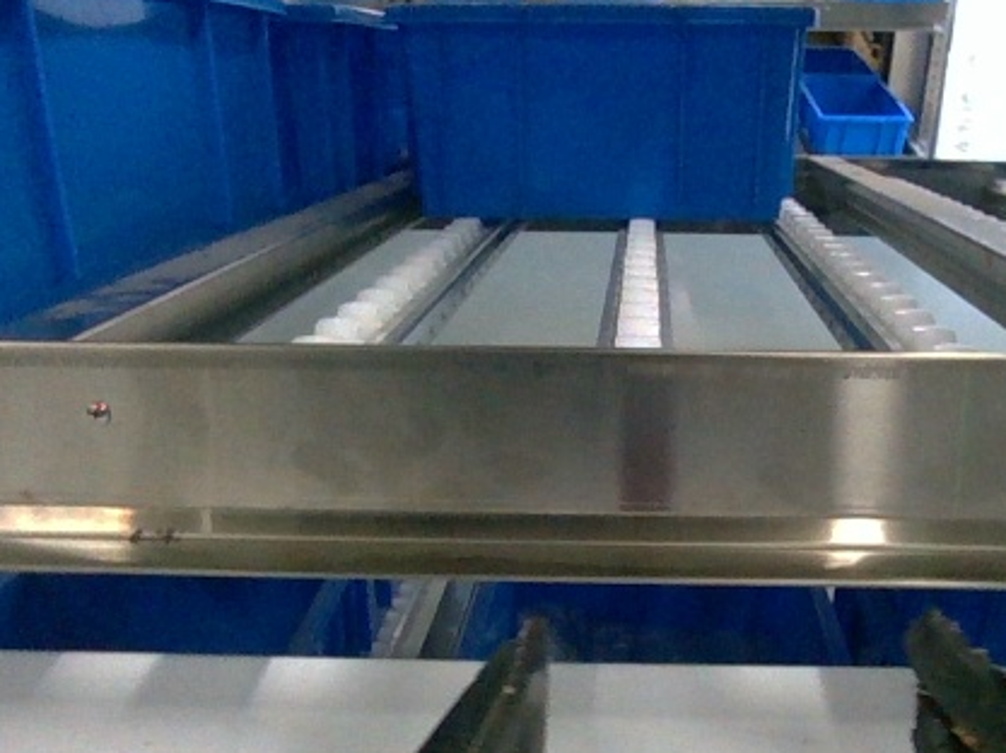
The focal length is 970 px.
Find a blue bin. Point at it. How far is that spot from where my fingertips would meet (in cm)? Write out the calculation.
Where the fingertips would meet: pixel (721, 678), depth ≈ 10.0 cm
Blue bin: pixel (553, 109), depth ≈ 81.2 cm
Forward = object depth − fingertip depth = 81.2 − 10.0 = 71.2 cm
Right of the fingertips ≈ -7.9 cm
Down from the fingertips ≈ -31.5 cm
Total distance = √(forward² + right² + down²) = √(71.2² + (-7.9)² + (-31.5)²) = 78.3 cm
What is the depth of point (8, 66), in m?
0.423
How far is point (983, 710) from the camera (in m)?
0.082
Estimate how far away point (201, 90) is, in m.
0.617
